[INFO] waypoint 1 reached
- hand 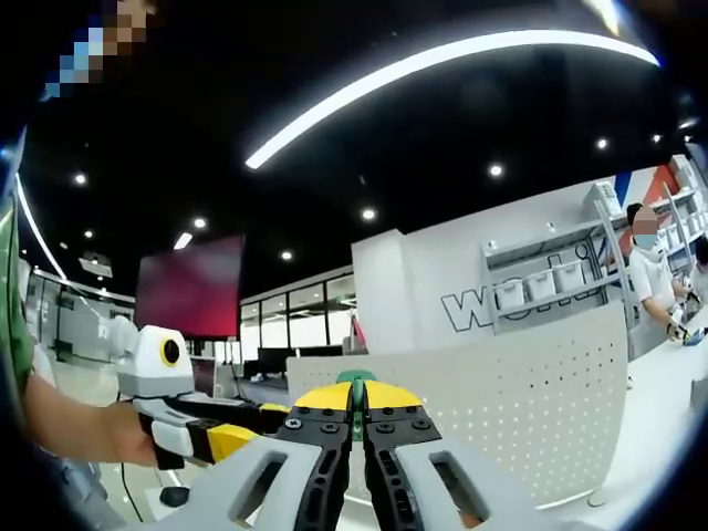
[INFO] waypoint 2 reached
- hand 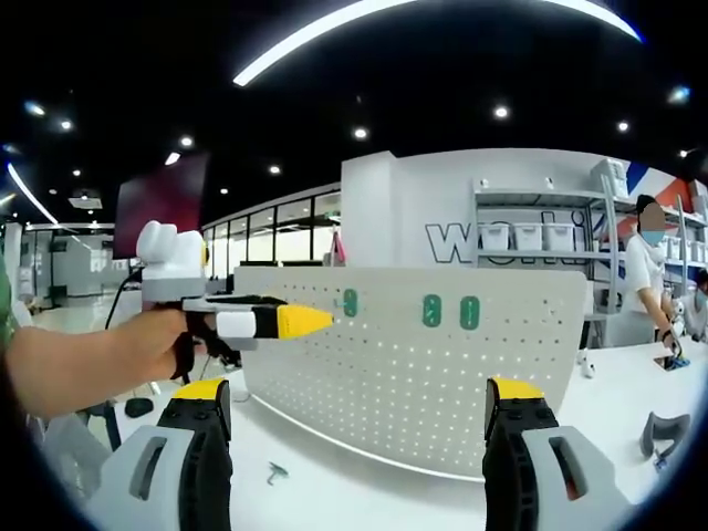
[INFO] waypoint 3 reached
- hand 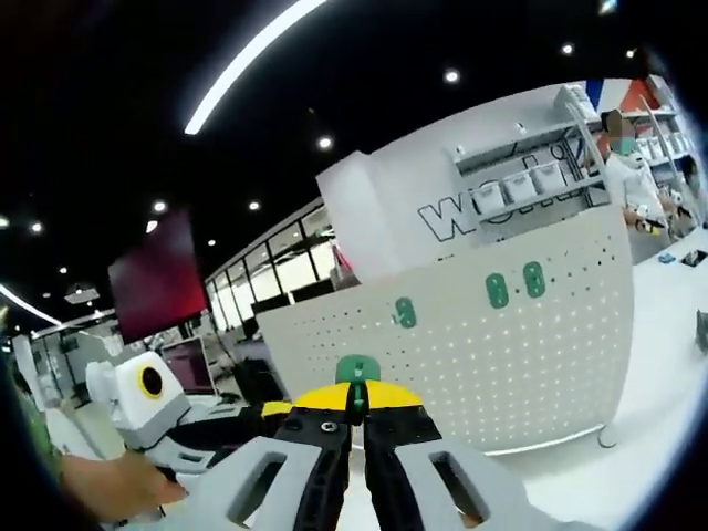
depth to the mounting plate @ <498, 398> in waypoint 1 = 0.27 meters
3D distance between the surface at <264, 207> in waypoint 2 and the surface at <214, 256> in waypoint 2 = 2.64 meters
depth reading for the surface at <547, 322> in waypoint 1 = 1.91 meters
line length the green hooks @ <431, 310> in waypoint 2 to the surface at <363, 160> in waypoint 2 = 2.91 meters
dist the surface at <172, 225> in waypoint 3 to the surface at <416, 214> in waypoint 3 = 2.51 meters
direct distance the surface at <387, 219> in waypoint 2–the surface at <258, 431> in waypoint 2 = 2.52 meters
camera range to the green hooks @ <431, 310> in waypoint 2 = 0.30 meters
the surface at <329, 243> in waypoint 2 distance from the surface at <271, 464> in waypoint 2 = 3.80 meters
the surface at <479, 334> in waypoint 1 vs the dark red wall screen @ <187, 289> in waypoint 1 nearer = the dark red wall screen @ <187, 289> in waypoint 1
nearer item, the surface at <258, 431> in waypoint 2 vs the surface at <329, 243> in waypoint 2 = the surface at <258, 431> in waypoint 2
